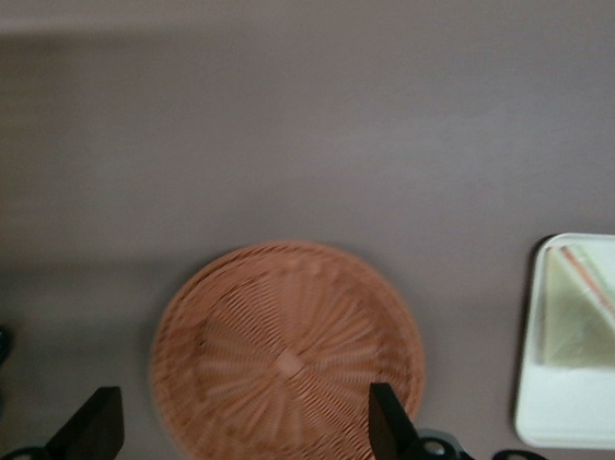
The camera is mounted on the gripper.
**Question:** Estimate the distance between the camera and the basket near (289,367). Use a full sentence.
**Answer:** The distance between the lens and the basket near (289,367) is 19.5 in.

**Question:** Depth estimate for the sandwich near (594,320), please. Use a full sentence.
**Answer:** In this image, the depth of the sandwich near (594,320) is roughly 20.0 in.

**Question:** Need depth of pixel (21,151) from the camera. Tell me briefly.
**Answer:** Pixel (21,151) has a depth from the camera of 18.7 in.

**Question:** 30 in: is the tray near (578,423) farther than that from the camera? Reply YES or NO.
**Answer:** NO

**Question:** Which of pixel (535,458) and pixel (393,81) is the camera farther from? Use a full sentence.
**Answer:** Between pixel (535,458) and pixel (393,81), the one lying at greater depth is pixel (393,81).

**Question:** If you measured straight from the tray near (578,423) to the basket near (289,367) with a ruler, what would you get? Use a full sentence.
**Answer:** Going straight from the tray near (578,423) to the basket near (289,367) covers 14.5 in.

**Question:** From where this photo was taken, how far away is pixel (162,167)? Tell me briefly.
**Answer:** The scene depth at pixel (162,167) is 19.0 in.

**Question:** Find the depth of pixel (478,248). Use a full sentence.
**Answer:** The estimated depth of pixel (478,248) from the camera is 19.7 in.

